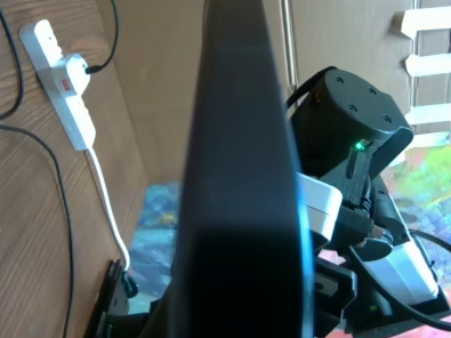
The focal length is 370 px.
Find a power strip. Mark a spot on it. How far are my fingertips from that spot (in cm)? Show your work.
Where the fingertips would meet: at (200, 288), depth ≈ 9.5 cm
Power strip: at (59, 70), depth ≈ 52.2 cm
Ahead = object depth - fingertip depth = 52.2 - 9.5 = 42.7 cm
Right of the fingertips ≈ -20.3 cm
Down from the fingertips ≈ -15.6 cm
Straight-line distance = √(ahead² + right² + down²) = √(42.7² + (-20.3)² + (-15.6)²) = 49.8 cm
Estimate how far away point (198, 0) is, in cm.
88.0
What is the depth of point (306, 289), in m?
0.047
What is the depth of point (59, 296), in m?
0.491
